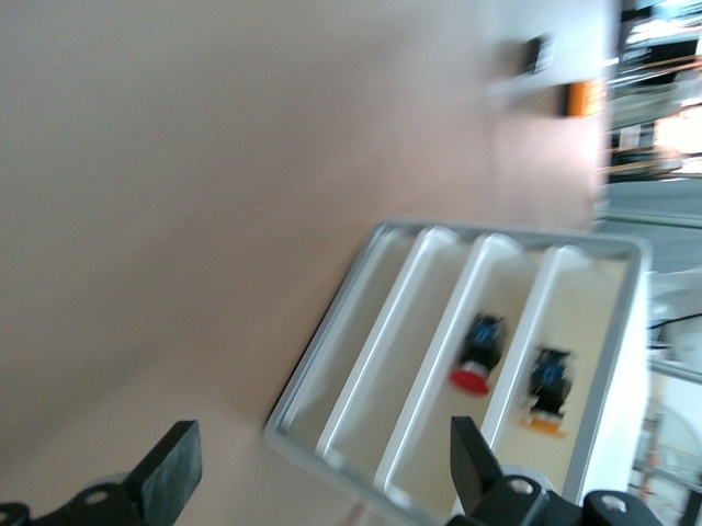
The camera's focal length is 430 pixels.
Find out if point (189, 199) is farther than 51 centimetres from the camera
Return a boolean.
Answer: false
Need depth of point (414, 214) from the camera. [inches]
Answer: 23.5 inches
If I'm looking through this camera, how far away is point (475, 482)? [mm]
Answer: 117 millimetres
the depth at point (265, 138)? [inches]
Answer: 15.3 inches
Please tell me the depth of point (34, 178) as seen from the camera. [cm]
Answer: 26.4 centimetres
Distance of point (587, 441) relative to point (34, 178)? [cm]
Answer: 42.3 centimetres
